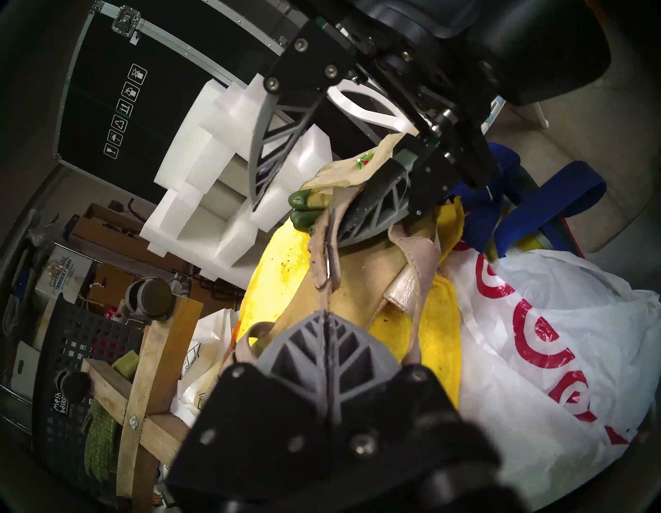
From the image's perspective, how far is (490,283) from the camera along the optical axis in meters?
0.151

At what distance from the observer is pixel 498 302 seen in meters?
0.145

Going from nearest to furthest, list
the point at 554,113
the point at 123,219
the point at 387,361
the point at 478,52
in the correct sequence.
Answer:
the point at 478,52 → the point at 387,361 → the point at 554,113 → the point at 123,219

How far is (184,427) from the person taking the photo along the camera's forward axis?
9.95 inches

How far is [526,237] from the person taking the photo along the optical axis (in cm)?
15.1

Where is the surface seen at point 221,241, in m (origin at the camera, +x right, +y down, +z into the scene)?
(-0.501, -0.062, 1.143)

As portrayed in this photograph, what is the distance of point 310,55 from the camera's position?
3.70 inches

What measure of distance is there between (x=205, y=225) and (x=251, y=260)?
263 millimetres

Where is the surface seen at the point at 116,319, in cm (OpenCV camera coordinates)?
(-146.3, 44.8, 151.6)

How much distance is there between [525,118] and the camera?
39.82 inches

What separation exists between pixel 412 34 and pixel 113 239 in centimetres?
290.0

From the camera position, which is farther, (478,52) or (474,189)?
(474,189)

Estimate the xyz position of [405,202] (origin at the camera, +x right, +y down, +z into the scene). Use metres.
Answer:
(0.042, -0.029, 0.138)

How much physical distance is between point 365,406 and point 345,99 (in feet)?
3.411

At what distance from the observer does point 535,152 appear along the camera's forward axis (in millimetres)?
944

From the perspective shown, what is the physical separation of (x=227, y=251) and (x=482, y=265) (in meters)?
1.074

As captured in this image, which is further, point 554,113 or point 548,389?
point 554,113

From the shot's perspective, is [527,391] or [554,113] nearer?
[527,391]

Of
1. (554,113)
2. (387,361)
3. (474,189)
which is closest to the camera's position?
(387,361)

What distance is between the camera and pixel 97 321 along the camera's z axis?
1.701ft

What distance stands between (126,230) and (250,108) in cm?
247.5

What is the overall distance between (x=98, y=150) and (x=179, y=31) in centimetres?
71.4

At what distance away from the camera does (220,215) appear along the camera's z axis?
1207 millimetres
